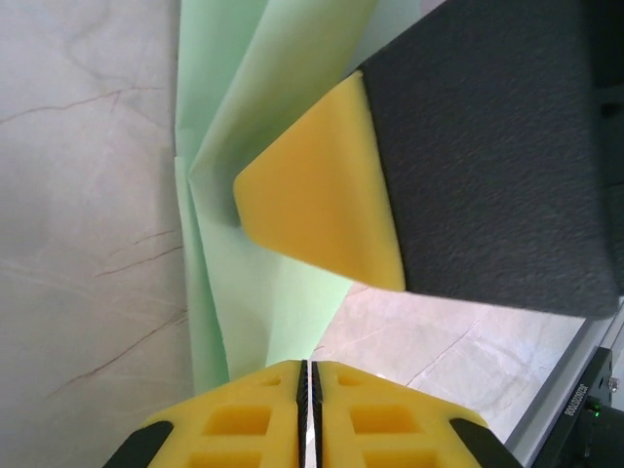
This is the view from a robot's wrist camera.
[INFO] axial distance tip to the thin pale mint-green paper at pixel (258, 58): 1.2 inches
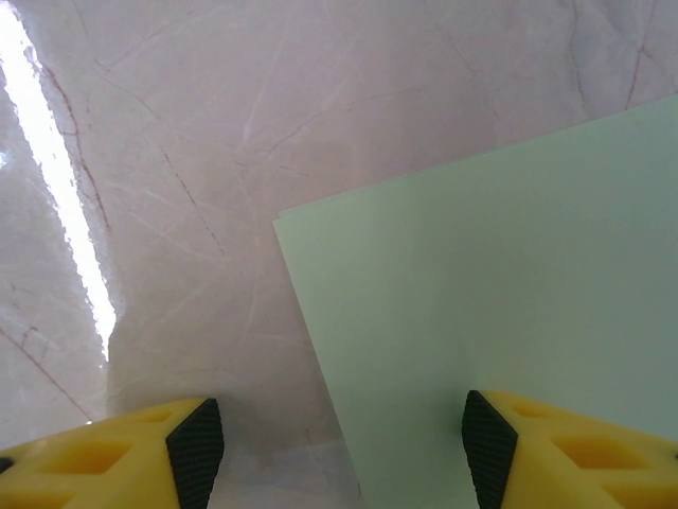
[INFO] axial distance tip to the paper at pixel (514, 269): 0.7 inches
